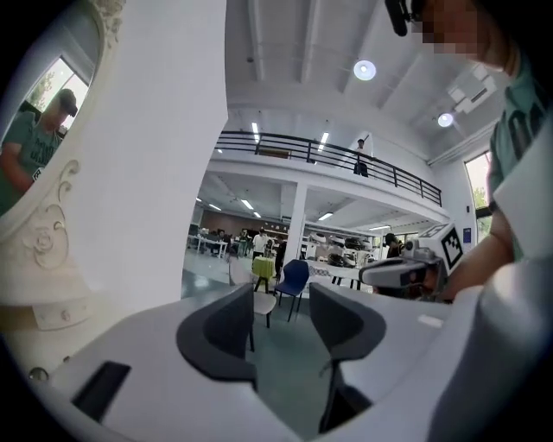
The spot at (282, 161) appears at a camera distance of 2.71 m.
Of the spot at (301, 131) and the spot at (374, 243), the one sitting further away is the spot at (301, 131).
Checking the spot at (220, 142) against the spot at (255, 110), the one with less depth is the spot at (220, 142).
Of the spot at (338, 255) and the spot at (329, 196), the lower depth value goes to the spot at (338, 255).
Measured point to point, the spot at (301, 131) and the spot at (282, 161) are 3.50 m apart.
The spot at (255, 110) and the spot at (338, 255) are 5.90 m apart.
